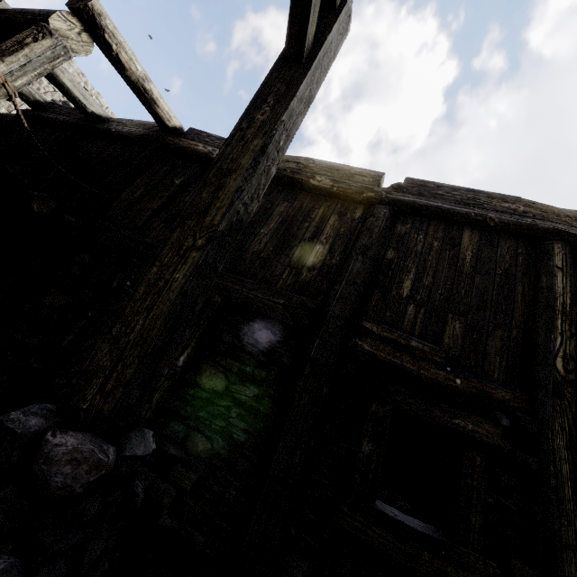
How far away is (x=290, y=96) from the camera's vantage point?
202 cm

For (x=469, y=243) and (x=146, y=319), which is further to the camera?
(x=469, y=243)

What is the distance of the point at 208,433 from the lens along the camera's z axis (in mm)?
3207

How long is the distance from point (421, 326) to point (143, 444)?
3224 mm

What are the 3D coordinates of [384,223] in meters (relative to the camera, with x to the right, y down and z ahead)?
(1.47, -1.00, 4.41)

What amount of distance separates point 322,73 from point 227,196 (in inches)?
57.4

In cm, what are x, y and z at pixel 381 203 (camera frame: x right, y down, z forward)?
(151, -138, 468)

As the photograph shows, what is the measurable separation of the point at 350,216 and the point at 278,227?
1.18m

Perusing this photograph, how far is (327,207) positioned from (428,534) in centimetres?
425

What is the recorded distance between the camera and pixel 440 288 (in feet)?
12.6

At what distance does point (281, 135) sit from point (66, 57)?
431 cm

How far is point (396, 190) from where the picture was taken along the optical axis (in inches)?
202

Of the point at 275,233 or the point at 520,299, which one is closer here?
the point at 520,299

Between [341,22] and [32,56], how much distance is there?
411cm

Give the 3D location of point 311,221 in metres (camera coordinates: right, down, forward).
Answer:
(0.38, -1.10, 4.71)

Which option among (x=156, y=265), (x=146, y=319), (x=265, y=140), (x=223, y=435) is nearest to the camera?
(x=146, y=319)

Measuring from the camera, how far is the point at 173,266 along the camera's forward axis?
1631 mm

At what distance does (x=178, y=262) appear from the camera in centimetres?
164

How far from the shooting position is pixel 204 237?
168cm

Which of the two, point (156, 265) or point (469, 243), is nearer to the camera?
point (156, 265)

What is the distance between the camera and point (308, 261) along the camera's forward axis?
428 centimetres

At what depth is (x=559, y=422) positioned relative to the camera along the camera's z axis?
9.42 feet

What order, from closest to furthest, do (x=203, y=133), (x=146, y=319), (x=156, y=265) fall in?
(x=146, y=319) < (x=156, y=265) < (x=203, y=133)
